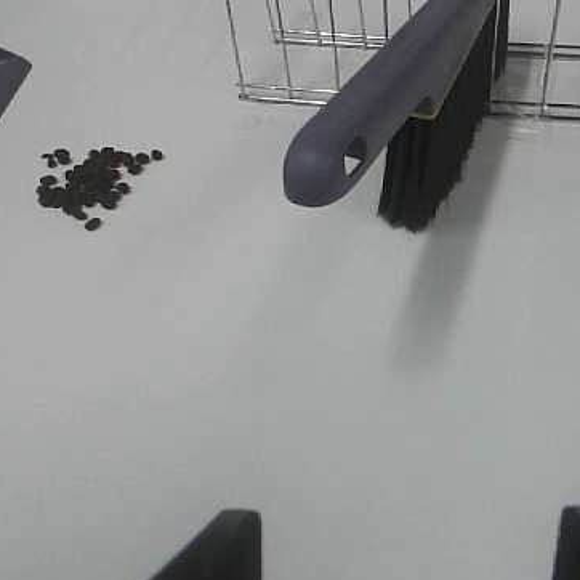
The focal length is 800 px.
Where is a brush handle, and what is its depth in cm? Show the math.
Pixel: (407, 79)
Edges: (360, 68), (408, 116)
Size in the image = √((408 − 360)² + (116 − 68)²) = 68 px
Physical size ≈ 3.0 cm
Distance from the camera = focal length × physical size ÷ size in the image = 800 × 3.0 ÷ 68 = 35.3 cm
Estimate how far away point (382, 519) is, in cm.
37.9
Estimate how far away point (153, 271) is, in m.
0.487
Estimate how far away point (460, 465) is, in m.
0.395
